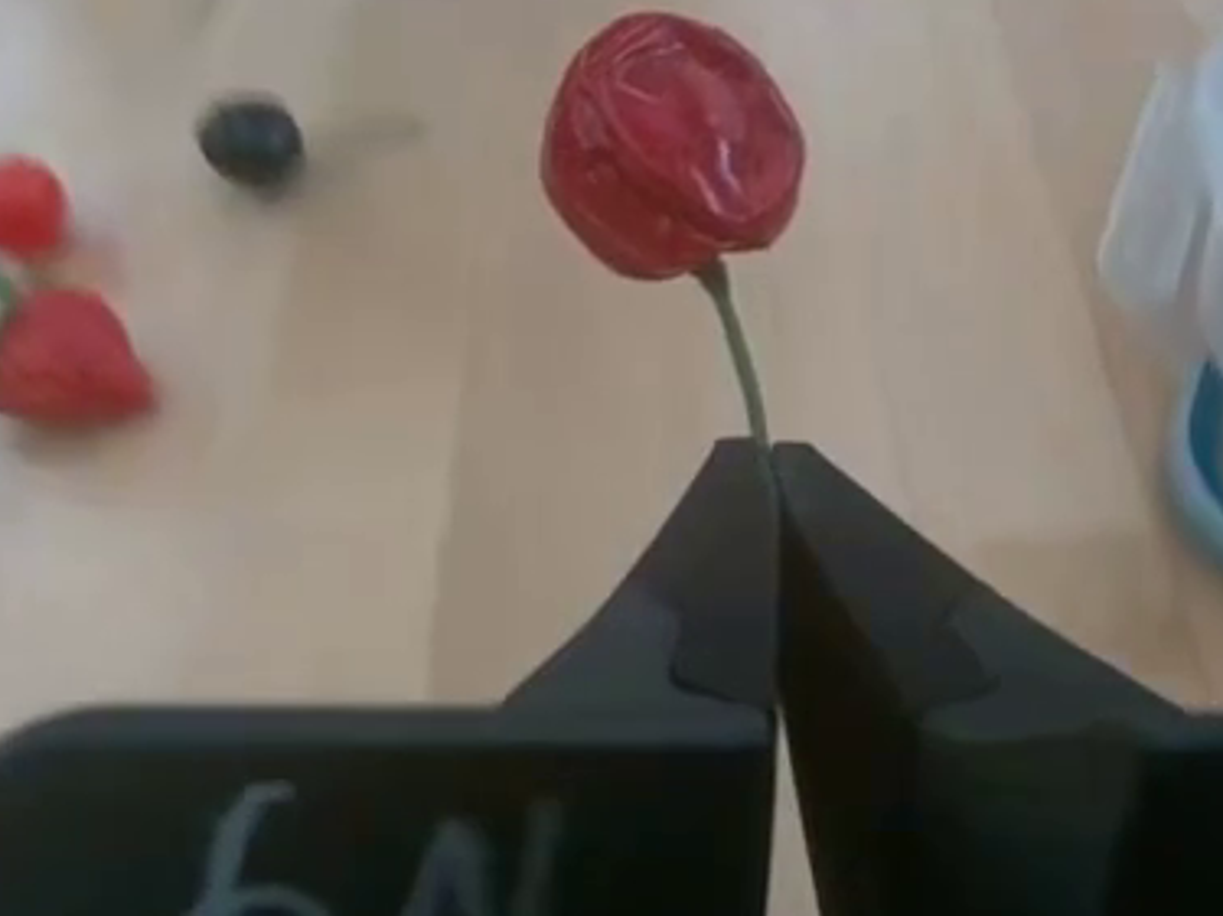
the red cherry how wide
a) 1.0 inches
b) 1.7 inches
a
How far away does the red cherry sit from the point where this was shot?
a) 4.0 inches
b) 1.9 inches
a
